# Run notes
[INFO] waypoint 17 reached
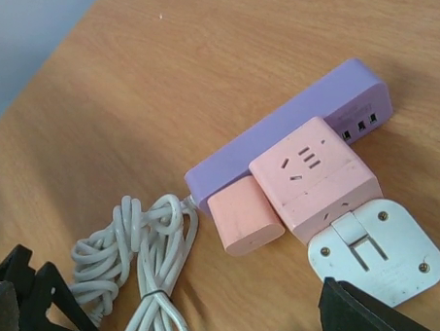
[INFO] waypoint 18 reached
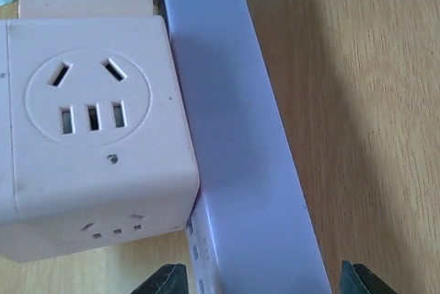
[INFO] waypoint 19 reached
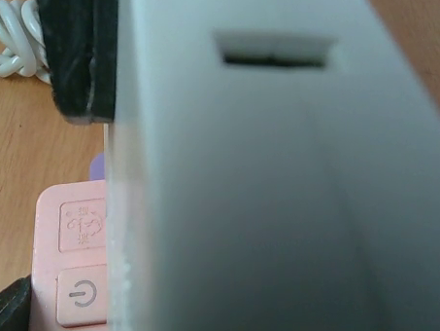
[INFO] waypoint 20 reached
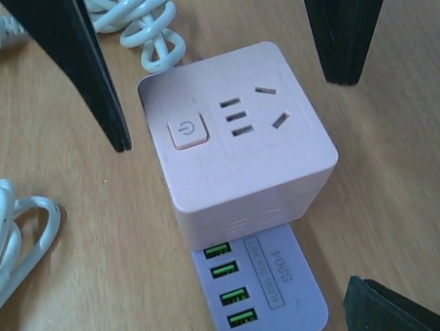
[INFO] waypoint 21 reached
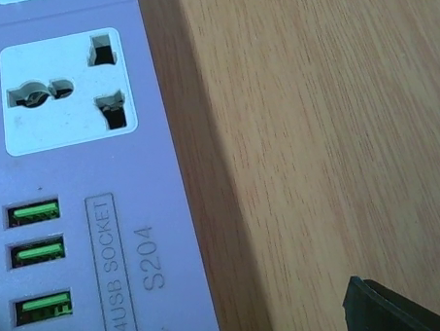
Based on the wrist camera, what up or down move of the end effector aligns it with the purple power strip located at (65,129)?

up by 3.8 cm

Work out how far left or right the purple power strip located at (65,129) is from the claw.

left by 2.6 cm

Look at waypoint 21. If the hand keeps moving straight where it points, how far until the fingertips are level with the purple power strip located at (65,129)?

2.0 cm

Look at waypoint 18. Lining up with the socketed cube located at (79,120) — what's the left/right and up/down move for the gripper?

left by 4.6 cm; up by 4.0 cm

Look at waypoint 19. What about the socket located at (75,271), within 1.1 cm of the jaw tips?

no

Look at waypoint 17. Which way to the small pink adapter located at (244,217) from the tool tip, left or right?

right

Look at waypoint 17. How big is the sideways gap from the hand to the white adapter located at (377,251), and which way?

right by 12.5 cm

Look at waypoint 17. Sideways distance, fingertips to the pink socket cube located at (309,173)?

right by 8.9 cm

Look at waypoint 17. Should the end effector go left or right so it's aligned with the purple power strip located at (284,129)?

right

